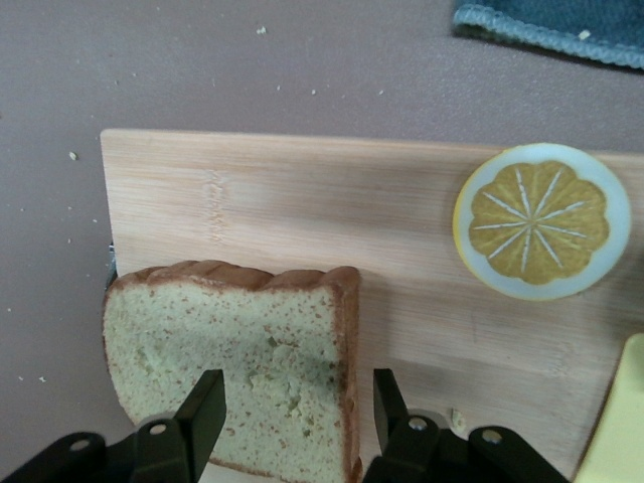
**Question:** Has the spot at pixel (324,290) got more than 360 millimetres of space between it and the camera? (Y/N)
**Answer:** N

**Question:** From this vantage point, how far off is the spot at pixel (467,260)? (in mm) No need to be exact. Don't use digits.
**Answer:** one hundred fifty-three millimetres

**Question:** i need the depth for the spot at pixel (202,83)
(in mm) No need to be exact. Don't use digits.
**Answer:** one hundred eighty-eight millimetres

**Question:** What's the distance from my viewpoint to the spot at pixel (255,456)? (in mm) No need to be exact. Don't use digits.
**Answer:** one hundred ninety-nine millimetres

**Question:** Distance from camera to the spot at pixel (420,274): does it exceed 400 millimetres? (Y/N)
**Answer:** N

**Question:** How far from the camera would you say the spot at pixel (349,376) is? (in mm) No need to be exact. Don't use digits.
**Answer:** one hundred seventy-two millimetres

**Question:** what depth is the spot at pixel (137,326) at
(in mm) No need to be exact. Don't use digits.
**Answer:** two hundred two millimetres

